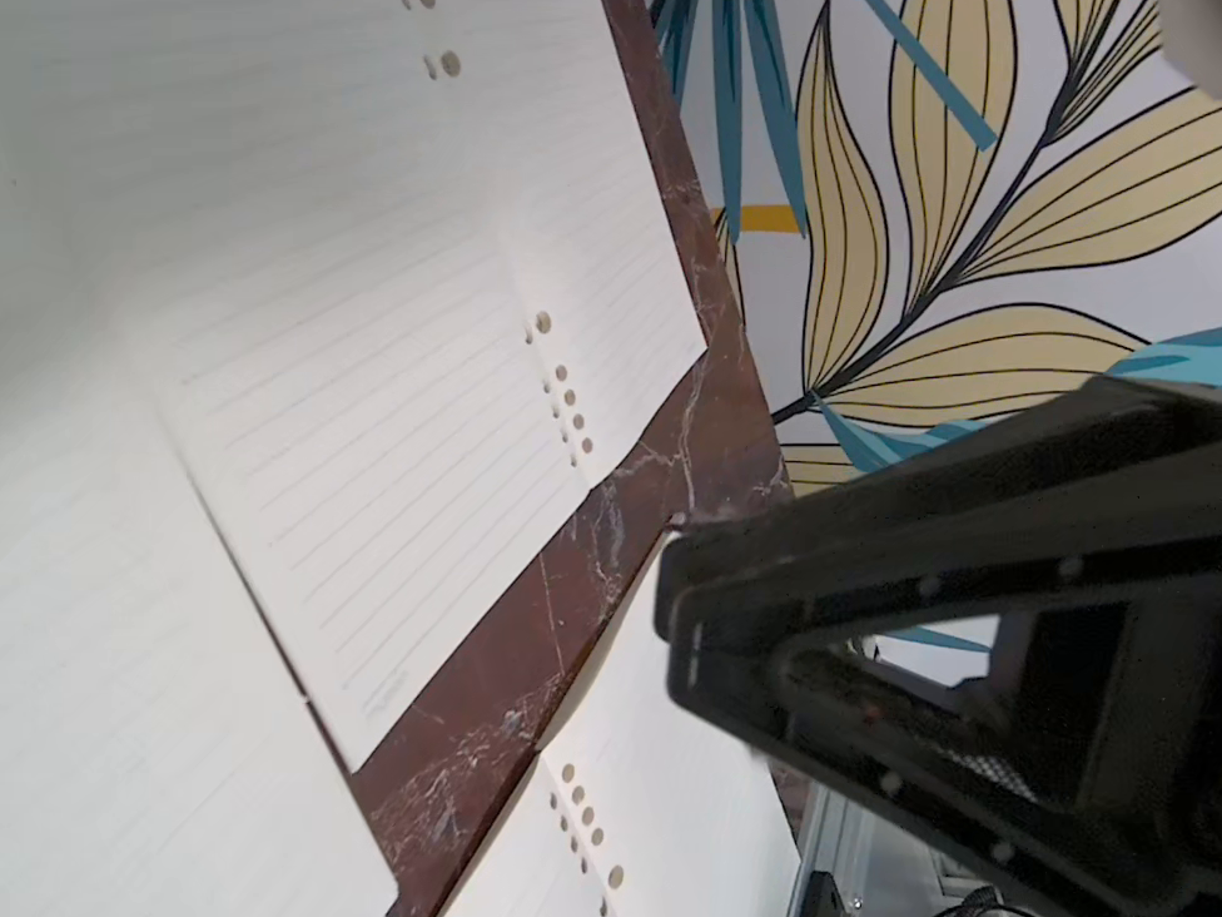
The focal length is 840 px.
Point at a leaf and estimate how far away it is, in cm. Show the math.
Position in the image: (1173, 164)
Edges: (1087, 144), (1147, 253)
Apparent size = √((1147 - 1087)² + (253 - 144)²) = 124 px
Physical size ≈ 6.4 cm
Distance = focal length · physical size / apparent size = 840 · 6.4 / 124 = 43.4 cm
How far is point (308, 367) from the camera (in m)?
0.221
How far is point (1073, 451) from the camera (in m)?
0.123
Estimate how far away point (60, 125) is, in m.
0.174
